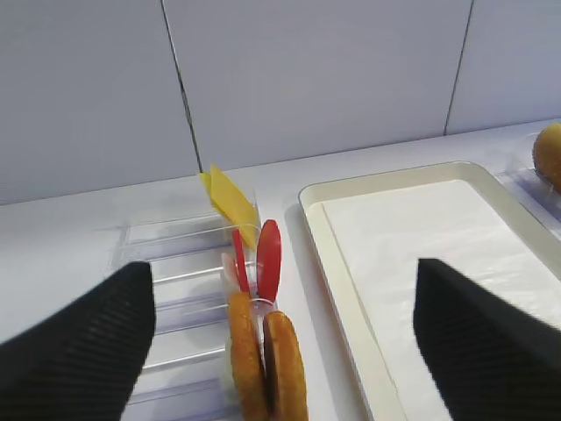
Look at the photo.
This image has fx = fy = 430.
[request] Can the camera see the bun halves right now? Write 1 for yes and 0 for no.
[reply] 1
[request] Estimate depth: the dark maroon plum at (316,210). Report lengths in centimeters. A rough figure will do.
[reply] Not in this picture.
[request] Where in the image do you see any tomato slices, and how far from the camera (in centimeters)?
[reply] (259,259), 45 cm
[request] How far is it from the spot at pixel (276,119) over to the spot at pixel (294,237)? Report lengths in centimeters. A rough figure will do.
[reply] 19
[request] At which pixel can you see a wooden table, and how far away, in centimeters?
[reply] Wooden table not visible.
